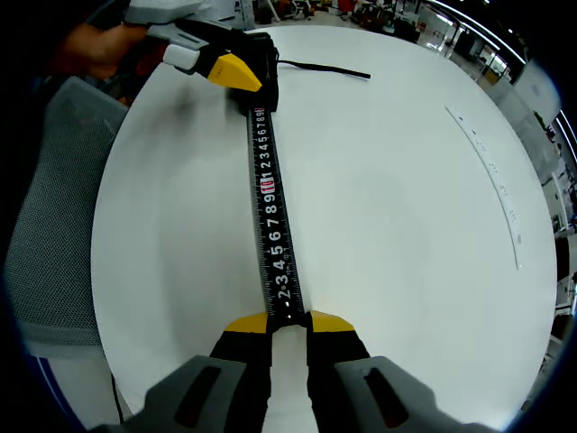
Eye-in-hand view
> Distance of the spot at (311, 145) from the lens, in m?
0.168 m
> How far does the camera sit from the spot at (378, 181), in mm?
156 mm
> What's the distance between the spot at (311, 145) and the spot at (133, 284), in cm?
21.9 cm
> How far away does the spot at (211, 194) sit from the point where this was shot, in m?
0.155 m
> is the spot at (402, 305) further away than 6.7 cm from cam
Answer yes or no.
Yes
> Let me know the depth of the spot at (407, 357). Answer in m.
0.109 m
